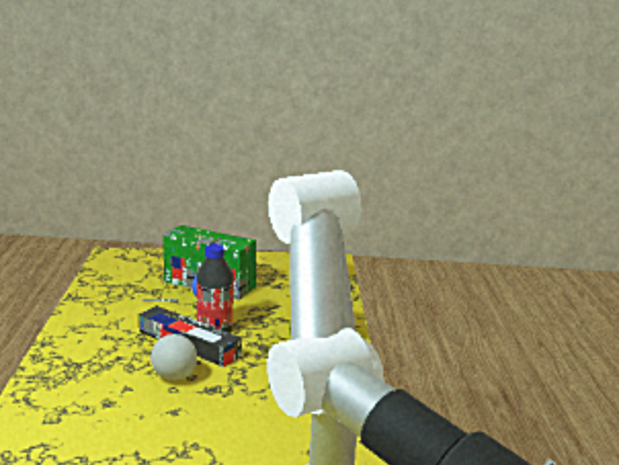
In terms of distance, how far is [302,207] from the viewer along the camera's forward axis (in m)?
0.738

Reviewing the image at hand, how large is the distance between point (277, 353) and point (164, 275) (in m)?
0.791

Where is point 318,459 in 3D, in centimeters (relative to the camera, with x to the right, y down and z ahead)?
(1.0, 24.3, 80.4)

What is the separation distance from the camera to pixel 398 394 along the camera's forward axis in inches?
24.32

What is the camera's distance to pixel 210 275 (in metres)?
1.185

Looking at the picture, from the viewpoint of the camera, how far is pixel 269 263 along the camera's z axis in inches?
60.06

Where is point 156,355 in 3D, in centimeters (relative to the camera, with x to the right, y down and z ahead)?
(-21.6, 17.4, 105.7)

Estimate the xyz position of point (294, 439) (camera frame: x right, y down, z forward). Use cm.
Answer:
(-2.0, 26.6, 96.7)

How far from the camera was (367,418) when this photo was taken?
0.608 metres

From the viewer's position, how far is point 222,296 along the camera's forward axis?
119.7cm

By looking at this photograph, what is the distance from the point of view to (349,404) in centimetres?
62.3

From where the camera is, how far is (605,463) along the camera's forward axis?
232.6cm

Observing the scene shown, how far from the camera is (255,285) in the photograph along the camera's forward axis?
1404mm
